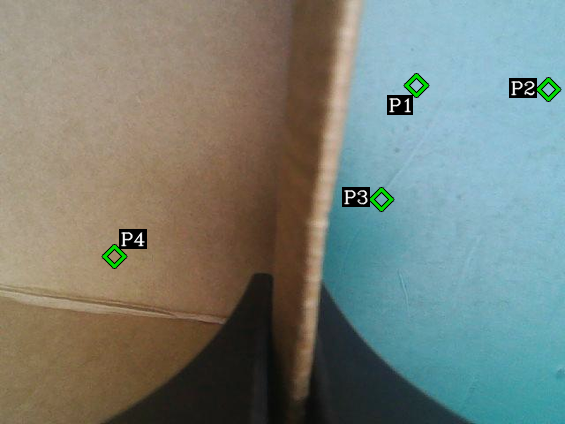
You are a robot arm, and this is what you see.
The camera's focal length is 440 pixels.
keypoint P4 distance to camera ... 7.1 in
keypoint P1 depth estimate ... 6.7 in
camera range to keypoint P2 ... 6.6 in
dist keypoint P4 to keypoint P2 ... 7.2 in
